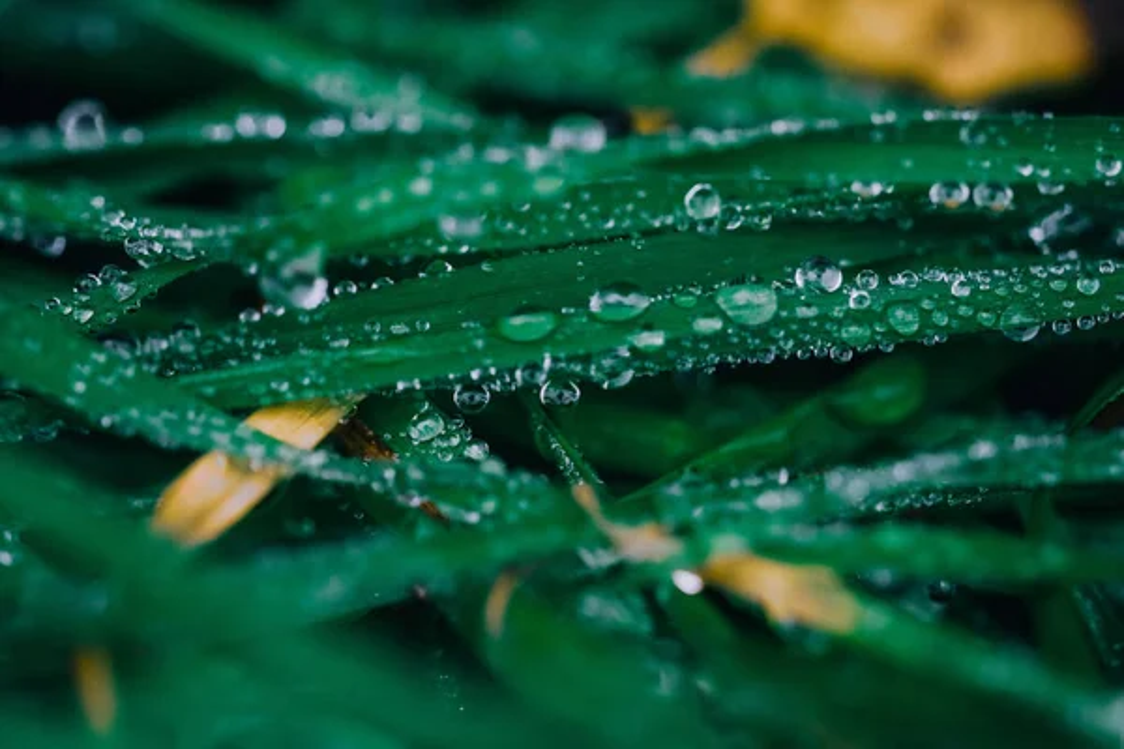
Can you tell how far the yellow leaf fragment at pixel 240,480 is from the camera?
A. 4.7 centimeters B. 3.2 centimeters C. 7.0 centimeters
C
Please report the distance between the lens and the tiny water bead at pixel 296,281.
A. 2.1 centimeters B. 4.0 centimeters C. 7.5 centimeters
C
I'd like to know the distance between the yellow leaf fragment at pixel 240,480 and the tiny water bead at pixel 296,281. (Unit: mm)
11 millimeters
